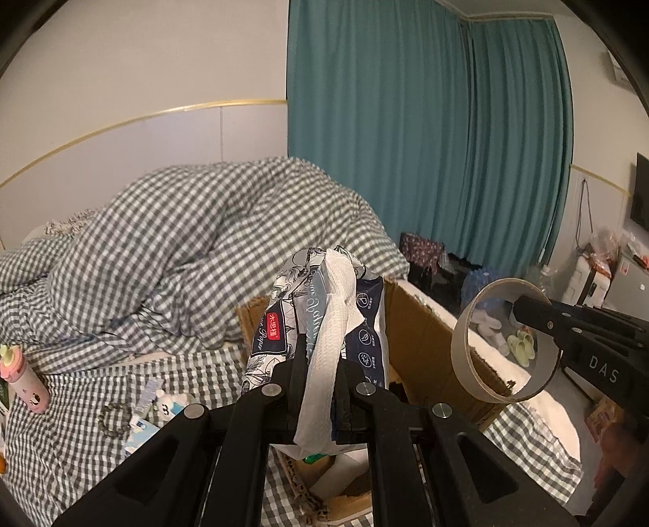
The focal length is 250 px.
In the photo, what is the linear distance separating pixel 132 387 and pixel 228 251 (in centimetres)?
31.9

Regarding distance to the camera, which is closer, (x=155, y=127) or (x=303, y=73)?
(x=155, y=127)

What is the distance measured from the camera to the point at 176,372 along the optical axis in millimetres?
383

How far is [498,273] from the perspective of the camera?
4.799 ft

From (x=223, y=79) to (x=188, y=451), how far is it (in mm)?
1332

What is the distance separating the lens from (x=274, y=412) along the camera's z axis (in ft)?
0.241

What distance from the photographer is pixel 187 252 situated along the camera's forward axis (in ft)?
1.280

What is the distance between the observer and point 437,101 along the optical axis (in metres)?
1.324

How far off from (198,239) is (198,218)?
0.123 feet

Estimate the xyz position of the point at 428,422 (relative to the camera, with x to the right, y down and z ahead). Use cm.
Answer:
(3.7, 4.7, 6.5)

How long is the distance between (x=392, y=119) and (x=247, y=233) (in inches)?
56.09

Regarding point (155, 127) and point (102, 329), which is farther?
point (155, 127)

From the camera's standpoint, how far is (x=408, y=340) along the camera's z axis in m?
0.347

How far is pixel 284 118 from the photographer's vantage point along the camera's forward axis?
1064 millimetres

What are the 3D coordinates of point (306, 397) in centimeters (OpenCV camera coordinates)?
(-0.3, 4.2, 8.0)

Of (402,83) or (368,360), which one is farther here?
(402,83)

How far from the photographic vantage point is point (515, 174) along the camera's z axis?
132.8 cm

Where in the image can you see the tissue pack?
[321, 307]
